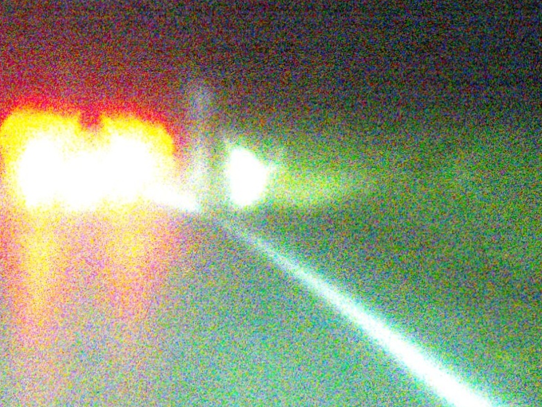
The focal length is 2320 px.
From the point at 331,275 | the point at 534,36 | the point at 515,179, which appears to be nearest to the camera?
the point at 331,275

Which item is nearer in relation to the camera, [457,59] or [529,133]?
[529,133]

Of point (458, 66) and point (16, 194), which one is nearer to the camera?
point (16, 194)

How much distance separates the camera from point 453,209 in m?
39.4

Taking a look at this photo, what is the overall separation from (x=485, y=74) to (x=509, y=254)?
17.0 meters

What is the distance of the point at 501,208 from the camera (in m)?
36.8

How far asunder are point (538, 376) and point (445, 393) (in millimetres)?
1241

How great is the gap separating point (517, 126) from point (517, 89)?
4346 mm

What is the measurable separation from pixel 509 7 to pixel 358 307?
28.0m

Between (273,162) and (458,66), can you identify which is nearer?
(273,162)

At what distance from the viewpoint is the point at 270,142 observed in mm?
43743

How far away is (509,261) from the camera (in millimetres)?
29192

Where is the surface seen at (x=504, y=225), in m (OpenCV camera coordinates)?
(3.46, 0.32, 34.63)

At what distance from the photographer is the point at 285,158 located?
43.6 metres

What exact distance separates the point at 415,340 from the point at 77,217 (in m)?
17.0

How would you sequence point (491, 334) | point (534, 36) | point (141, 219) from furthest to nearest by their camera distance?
1. point (534, 36)
2. point (141, 219)
3. point (491, 334)

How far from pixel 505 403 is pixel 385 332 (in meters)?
5.19

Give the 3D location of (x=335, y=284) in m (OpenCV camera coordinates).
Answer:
(0.60, 0.75, 21.74)

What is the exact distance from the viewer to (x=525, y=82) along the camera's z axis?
46.9 metres

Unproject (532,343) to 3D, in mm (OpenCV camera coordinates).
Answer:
(1834, 971, 16418)

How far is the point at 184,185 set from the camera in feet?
107

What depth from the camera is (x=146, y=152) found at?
32.8 m

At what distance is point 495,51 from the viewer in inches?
1826
